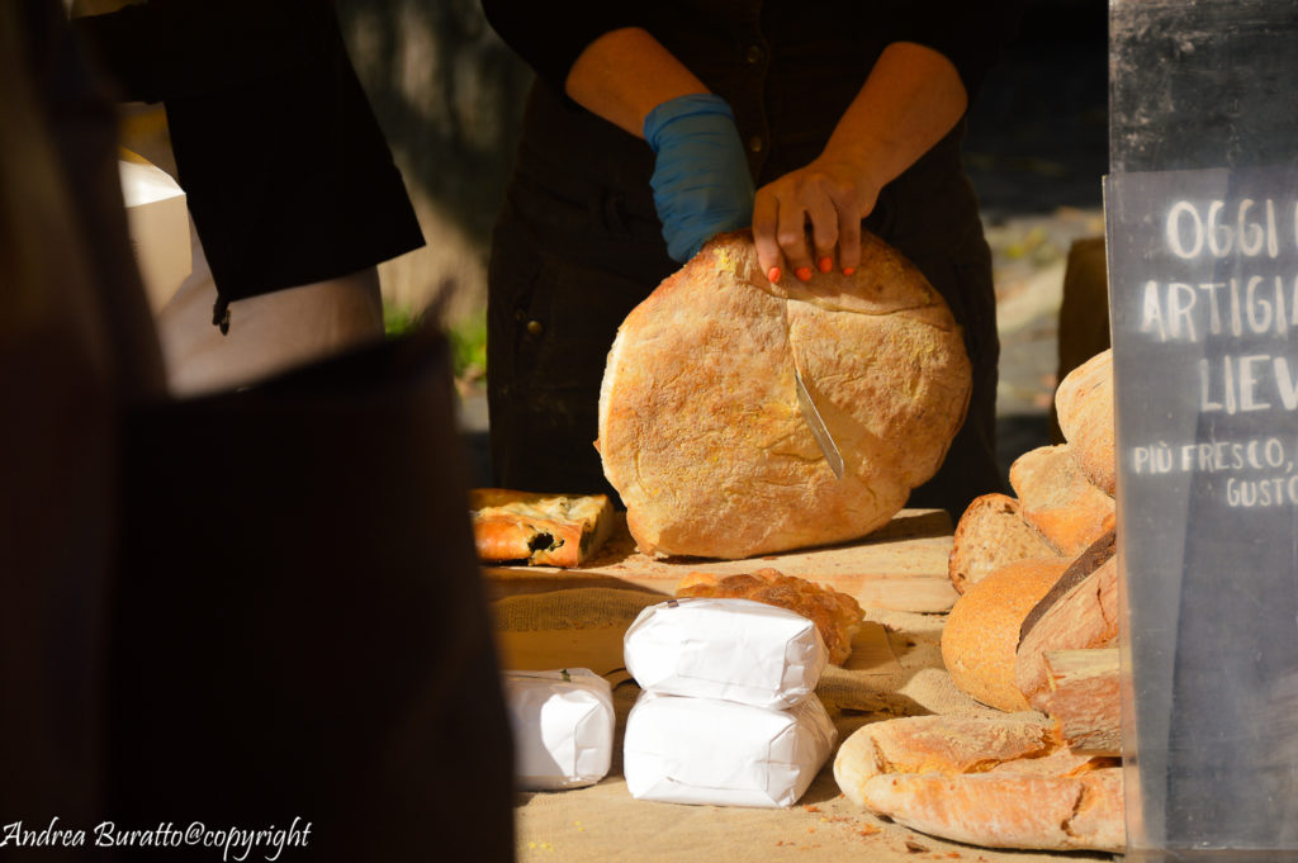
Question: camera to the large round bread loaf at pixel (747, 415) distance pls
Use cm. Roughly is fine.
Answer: 177 centimeters

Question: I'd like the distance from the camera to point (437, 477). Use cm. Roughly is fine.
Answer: 76 centimeters

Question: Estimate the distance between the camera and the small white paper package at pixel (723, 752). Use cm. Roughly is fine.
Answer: 127 centimeters

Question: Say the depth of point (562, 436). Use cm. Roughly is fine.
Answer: 212 centimeters

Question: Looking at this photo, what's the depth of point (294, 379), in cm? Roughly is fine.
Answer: 74 centimeters

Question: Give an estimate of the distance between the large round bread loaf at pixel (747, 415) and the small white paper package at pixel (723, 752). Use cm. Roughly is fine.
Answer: 56 centimeters

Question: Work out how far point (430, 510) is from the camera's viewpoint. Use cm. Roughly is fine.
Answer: 75 centimeters

